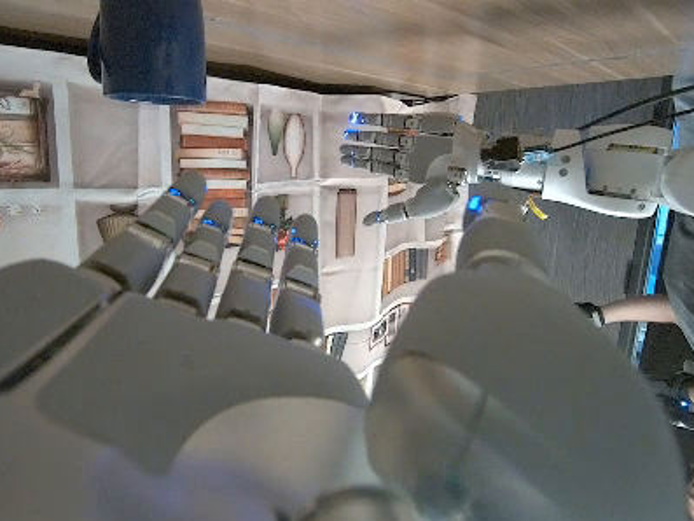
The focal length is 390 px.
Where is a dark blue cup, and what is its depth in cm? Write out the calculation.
Position in the image: (147, 60)
Endpoints: (95, 20), (201, 20)
Apparent size = 201 - 95 = 106 px
Physical size ≈ 8.1 cm
Depth = focal length × physical size / apparent size = 390 × 8.1 / 106 = 29.8 cm
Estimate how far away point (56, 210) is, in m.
0.590
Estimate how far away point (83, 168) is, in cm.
59.7
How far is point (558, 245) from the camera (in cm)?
185.8
